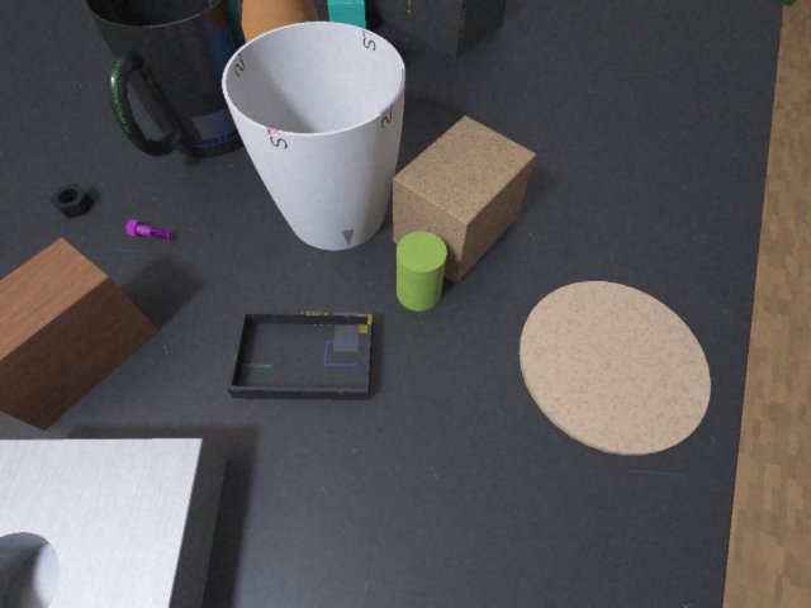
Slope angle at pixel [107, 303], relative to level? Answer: 90°
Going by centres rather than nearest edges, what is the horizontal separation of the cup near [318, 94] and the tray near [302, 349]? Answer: 10.7 centimeters
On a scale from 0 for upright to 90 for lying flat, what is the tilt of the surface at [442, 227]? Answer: 0°
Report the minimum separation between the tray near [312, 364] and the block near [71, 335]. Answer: 5.0 centimeters
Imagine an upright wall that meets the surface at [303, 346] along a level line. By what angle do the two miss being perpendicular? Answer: 0°
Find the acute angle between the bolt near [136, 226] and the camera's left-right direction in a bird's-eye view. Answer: 13°
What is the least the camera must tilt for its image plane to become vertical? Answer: 60°
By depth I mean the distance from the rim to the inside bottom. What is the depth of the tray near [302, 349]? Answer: 1.1 centimeters
